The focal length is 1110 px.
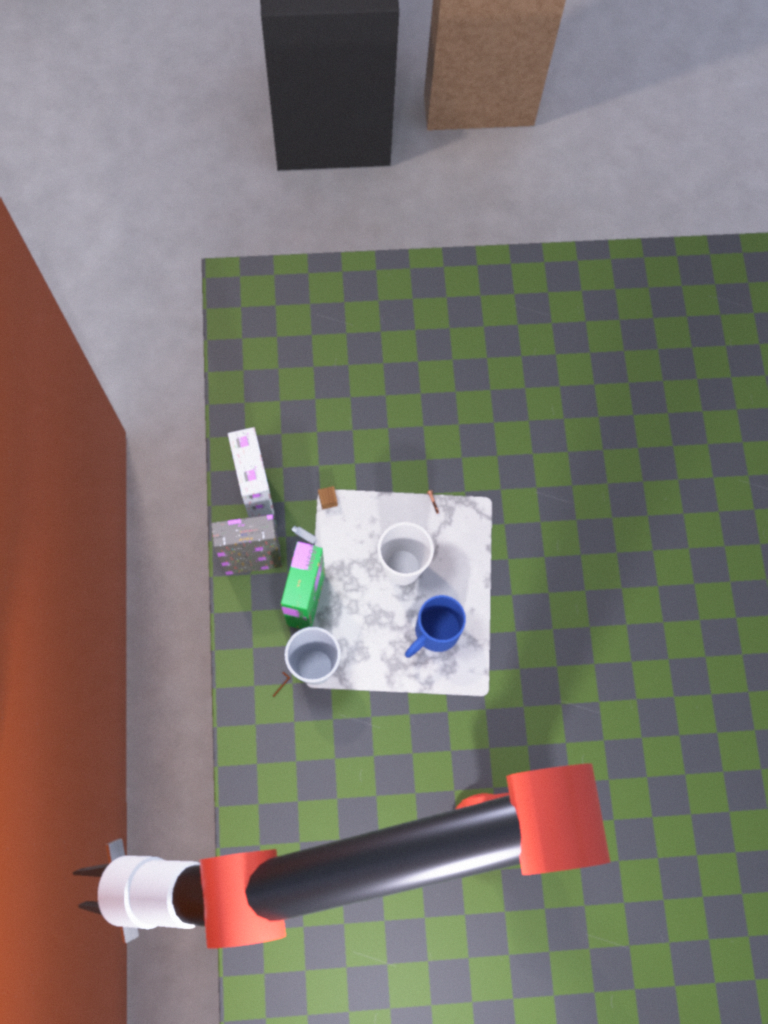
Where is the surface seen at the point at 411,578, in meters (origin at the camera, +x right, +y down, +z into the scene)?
(0.040, 0.098, 1.633)

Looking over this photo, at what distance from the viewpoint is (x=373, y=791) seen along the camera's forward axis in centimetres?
161.1

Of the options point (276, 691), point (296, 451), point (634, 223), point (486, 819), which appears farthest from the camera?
point (634, 223)

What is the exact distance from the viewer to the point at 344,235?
2773 millimetres

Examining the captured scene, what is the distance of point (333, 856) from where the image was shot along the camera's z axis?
104.7 centimetres

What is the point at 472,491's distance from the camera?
1750 mm

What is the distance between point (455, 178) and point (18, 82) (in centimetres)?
116.0

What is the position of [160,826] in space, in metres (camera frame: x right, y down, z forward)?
(-0.472, 0.664, 2.346)

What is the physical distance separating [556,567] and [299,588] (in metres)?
0.426

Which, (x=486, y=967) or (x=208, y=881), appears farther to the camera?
(x=486, y=967)

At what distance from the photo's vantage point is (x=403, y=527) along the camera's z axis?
1.626m

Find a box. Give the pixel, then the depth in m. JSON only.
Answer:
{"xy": [251, 473], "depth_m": 1.546}

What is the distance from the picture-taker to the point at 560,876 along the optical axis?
5.196 feet

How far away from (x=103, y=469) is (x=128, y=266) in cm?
66.3

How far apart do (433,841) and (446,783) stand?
0.628 m

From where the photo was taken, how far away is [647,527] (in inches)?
68.54

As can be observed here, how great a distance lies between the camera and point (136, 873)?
46.22 inches

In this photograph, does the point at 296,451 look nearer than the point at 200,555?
Yes

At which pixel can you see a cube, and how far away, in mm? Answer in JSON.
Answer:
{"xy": [327, 498], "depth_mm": 1711}
